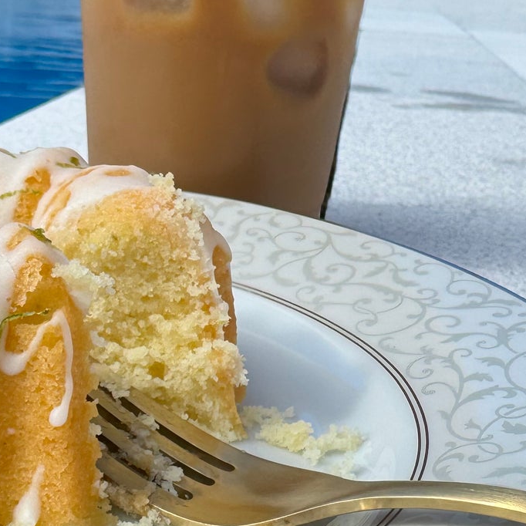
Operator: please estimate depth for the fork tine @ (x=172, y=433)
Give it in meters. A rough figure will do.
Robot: 0.25
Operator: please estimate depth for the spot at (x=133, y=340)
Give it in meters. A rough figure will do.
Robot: 0.28
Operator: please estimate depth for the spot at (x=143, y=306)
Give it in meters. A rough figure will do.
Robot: 0.28
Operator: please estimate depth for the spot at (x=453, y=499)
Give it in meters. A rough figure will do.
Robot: 0.21
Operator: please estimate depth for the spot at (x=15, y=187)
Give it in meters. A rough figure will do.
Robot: 0.30
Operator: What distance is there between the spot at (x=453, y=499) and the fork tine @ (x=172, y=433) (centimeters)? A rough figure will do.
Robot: 6
